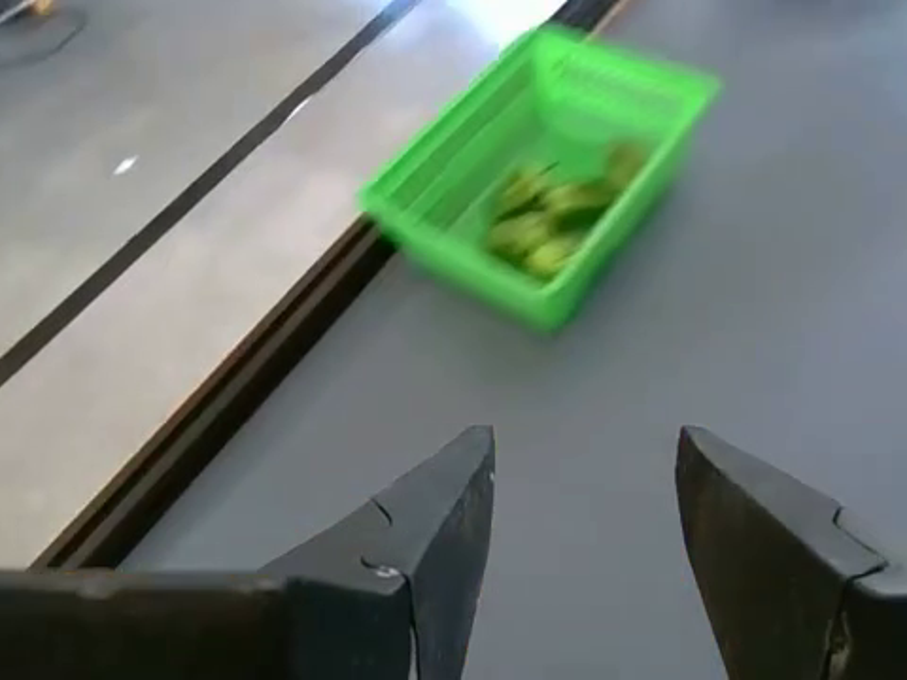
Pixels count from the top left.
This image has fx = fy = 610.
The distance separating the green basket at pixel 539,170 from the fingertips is 25 centimetres.
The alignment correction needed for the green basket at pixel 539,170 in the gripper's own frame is 1 centimetre left and 3 centimetres up.
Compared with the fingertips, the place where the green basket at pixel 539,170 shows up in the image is higher.
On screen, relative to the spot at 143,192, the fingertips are lower.
